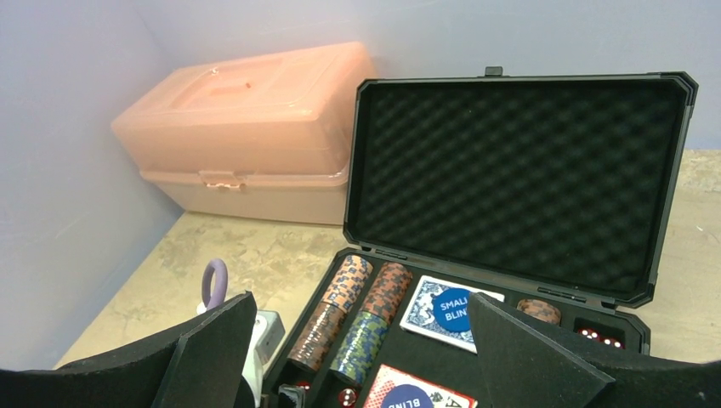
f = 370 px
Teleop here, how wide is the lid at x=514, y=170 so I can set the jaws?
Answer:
Approximately 20.7 centimeters.
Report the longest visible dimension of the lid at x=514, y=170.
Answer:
About 33.0 centimeters.
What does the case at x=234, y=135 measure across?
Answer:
Roughly 26.5 centimeters.
